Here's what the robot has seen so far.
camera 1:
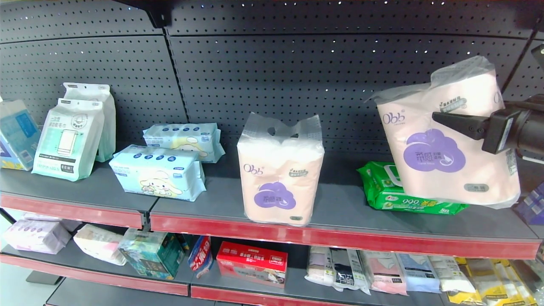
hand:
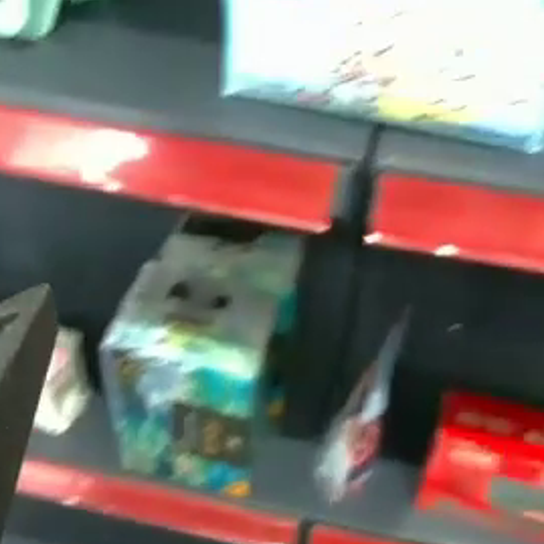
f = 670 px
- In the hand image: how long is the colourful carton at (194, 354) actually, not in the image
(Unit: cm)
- 25.3 cm.
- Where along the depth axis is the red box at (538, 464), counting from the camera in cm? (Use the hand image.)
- 59.6 cm.
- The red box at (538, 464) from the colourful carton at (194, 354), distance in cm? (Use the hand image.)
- 32.3 cm.
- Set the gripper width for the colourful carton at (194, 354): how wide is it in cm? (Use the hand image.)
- 14.0 cm.
